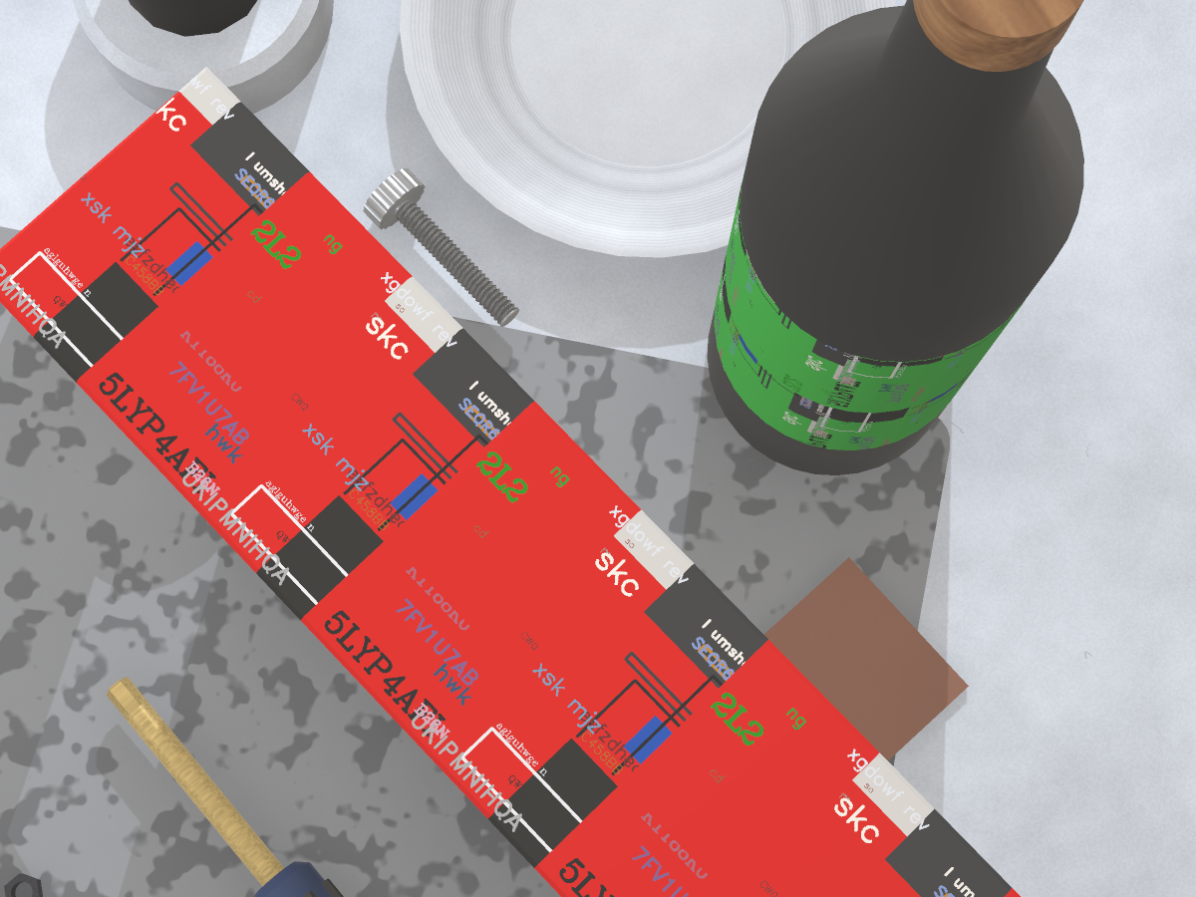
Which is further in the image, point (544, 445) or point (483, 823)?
point (483, 823)

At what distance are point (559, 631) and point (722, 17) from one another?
36.9 centimetres

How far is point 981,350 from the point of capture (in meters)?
0.57

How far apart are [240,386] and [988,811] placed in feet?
1.14

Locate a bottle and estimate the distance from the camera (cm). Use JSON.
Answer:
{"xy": [891, 224], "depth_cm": 48.3}

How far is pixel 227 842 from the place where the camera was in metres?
0.66

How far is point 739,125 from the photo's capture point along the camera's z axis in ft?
2.32

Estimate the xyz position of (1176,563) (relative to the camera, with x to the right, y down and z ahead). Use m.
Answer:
(0.175, 0.035, 0.686)

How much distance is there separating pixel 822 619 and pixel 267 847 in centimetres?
17.7

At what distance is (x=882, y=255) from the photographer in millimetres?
491

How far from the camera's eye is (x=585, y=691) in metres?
0.39

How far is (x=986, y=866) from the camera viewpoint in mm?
382

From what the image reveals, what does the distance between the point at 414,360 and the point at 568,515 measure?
3.9 centimetres

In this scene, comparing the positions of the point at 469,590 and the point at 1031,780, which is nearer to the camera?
the point at 469,590

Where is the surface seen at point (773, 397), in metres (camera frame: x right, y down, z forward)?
(0.048, -0.014, 0.620)

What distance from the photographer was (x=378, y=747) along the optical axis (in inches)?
26.53

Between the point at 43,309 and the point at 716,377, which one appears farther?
the point at 716,377

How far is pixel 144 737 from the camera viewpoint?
0.66 metres
